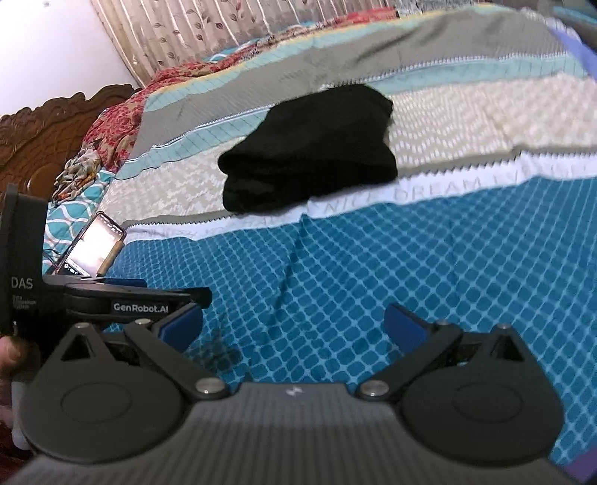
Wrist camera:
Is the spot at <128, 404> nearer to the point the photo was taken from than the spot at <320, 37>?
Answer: Yes
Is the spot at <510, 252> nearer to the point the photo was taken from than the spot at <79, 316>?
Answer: No
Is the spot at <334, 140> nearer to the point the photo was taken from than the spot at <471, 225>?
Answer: No
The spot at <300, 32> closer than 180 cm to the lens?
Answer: Yes
